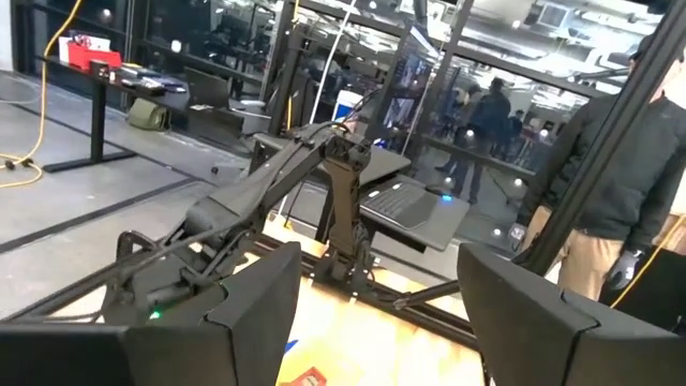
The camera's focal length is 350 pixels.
### In three-dimensional space, how far apart are the surface at (364,89) and the surface at (55,56)?
A. 2.34 metres
B. 1.07 metres
A

### Which is at less depth: the surface at (434,187) or the surface at (662,313)?
A. the surface at (434,187)
B. the surface at (662,313)
A

### Need depth of the surface at (101,33) from the camera.
A. 8.56 metres
B. 5.89 metres
C. 12.44 metres
D. 4.05 metres
D

### What's the distance to the surface at (84,87) from the camera position?
A. 4.27 metres
B. 7.24 metres
A

### Could you estimate how far the surface at (597,228) is from the camera?
A. 2.60 metres
B. 0.75 metres
C. 0.40 metres
D. 1.40 metres
D

### At what distance from the camera does the surface at (55,56) appear?
A. 2.38 metres
B. 0.82 metres
C. 0.48 metres
D. 1.39 metres
A

### Can you measure the surface at (434,187) to the surface at (84,87)?
A. 7.83 metres
B. 13.06 metres
C. 4.69 metres
C

